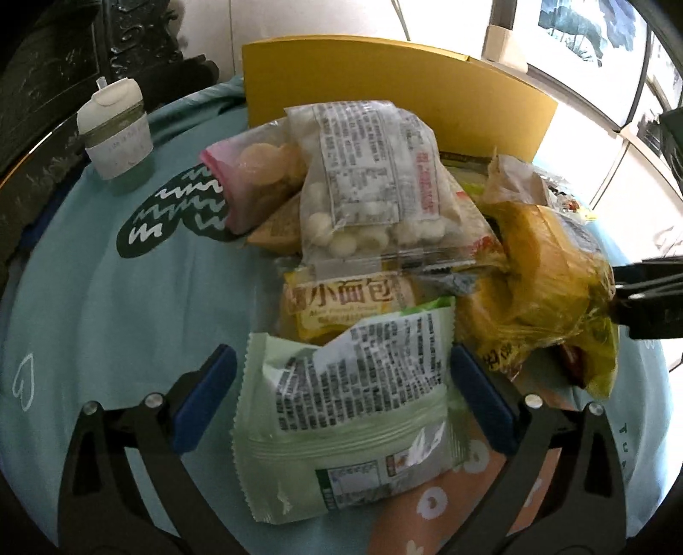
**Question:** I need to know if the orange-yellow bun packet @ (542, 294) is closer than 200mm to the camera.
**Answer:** Yep.

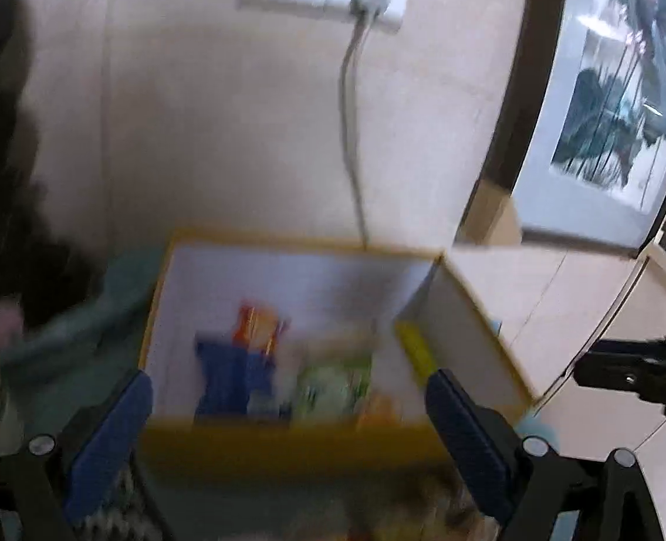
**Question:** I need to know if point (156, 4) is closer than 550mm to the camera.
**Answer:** Yep.

